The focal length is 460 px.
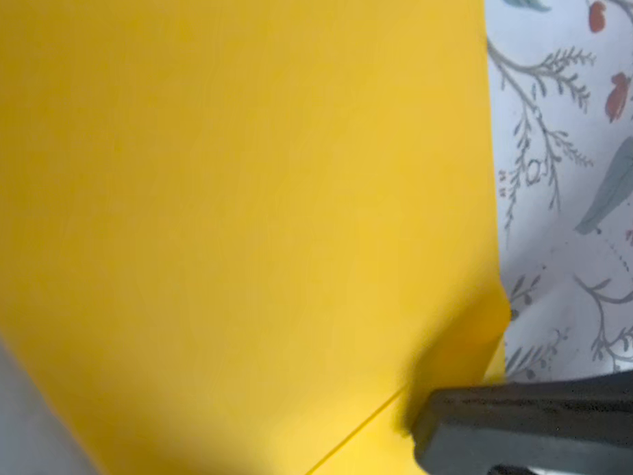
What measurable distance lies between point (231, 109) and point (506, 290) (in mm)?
90

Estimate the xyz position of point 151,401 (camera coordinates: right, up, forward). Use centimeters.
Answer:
(-2.6, -2.4, 6.9)

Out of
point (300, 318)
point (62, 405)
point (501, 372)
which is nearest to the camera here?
point (62, 405)

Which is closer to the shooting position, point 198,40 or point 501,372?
point 198,40

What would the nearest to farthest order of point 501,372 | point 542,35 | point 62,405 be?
1. point 62,405
2. point 542,35
3. point 501,372

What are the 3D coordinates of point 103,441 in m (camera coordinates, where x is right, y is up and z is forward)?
(-0.033, -0.029, 0.065)

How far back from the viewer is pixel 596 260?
15.3 centimetres

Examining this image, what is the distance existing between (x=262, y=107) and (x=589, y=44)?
9.3 centimetres

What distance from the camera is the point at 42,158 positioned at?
0.054m

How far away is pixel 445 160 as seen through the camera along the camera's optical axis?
0.329 feet

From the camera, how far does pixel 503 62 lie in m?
0.106

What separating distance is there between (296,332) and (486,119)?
60 millimetres

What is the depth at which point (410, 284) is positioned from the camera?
10.1 cm

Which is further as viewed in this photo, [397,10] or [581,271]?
[581,271]

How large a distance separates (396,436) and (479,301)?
0.124 ft

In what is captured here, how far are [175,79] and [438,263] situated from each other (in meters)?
0.068

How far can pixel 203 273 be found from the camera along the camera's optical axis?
0.231ft

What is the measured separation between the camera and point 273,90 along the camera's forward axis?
7.3 cm

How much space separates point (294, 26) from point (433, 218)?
0.048 metres

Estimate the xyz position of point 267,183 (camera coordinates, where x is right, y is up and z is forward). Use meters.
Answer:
(-0.008, 0.008, 0.075)

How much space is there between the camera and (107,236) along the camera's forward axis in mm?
60

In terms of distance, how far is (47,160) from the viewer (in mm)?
55

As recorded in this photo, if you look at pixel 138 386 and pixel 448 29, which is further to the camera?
pixel 448 29
